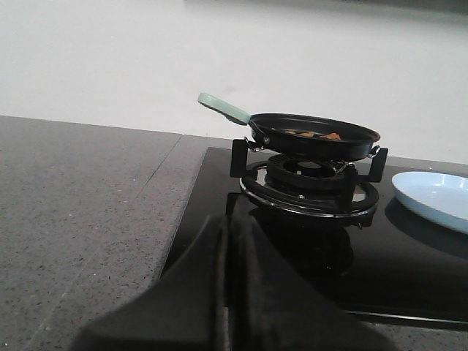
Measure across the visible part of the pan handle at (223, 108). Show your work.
Real span ≈ 6.4 cm
Edge pixels: (198, 96), (249, 122)
Span in pixels = sqrt((249 - 198)^2 + (122 - 96)^2) = 57 px
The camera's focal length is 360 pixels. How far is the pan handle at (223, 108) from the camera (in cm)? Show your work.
Distance from the camera = focal length * real span / span in pixels = 360 * 6.4 / 57 = 40.4 cm
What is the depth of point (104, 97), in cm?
73.1
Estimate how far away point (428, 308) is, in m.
0.269
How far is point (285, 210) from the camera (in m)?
0.403
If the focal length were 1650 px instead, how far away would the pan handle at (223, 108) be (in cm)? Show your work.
Distance from the camera = focal length * real span / span in pixels = 1650 * 6.4 / 57 = 185.3 cm
